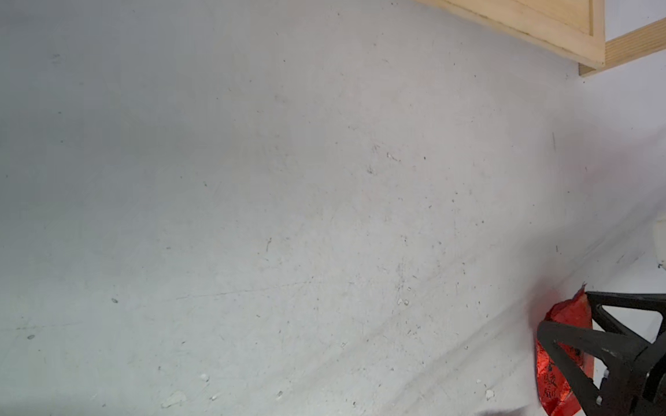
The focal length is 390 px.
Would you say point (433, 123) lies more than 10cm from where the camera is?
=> yes
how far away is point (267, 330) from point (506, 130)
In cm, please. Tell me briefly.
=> About 21.6cm.
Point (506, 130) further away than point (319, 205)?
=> yes
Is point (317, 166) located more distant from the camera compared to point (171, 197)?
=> yes
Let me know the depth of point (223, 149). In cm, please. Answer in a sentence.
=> I'd estimate 19.6cm.
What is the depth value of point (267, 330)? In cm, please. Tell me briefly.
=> Roughly 20.0cm.
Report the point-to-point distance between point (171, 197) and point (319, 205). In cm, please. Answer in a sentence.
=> That's roughly 7.0cm.
